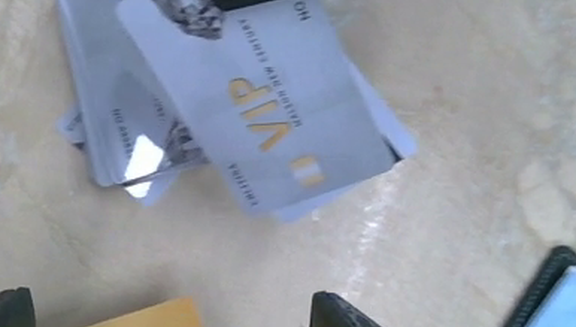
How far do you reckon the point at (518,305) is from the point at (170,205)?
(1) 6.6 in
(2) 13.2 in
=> (1)
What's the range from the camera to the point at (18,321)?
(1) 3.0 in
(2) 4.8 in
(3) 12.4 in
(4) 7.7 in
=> (2)
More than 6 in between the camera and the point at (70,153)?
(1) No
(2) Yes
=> (2)
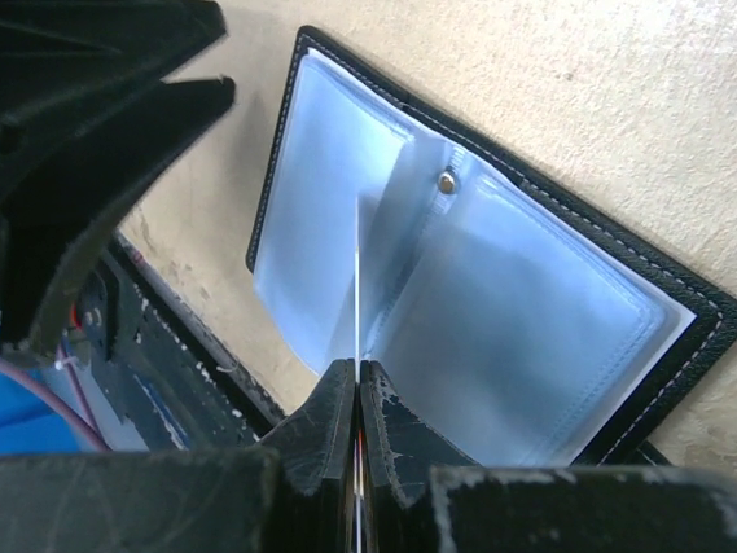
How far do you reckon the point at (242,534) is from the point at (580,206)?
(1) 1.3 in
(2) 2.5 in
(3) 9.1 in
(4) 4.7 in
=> (4)
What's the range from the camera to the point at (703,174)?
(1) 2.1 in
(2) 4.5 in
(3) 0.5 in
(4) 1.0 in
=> (2)
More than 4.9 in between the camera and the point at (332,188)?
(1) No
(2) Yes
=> (2)
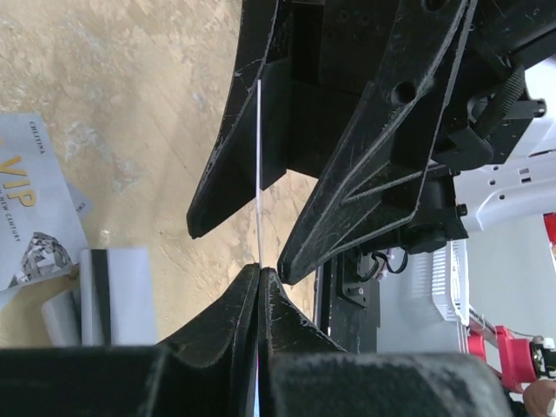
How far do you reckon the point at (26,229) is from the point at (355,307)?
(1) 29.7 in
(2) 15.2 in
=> (2)
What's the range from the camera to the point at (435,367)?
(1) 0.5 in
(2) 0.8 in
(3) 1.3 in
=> (3)
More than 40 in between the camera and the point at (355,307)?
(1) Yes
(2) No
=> (2)
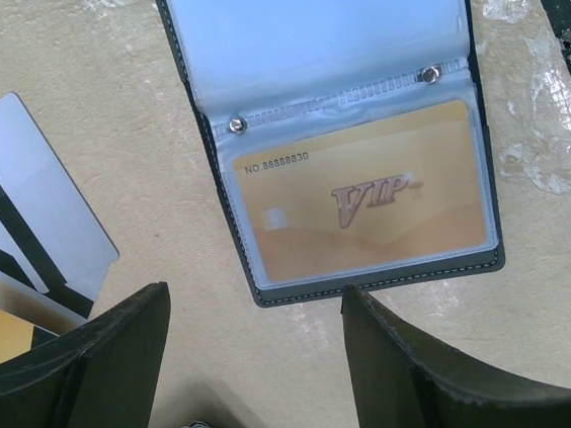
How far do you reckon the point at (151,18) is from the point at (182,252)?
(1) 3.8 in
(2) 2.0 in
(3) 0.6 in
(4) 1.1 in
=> (1)
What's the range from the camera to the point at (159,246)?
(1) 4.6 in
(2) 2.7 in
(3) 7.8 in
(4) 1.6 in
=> (3)
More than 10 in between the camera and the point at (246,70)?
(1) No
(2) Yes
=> (1)
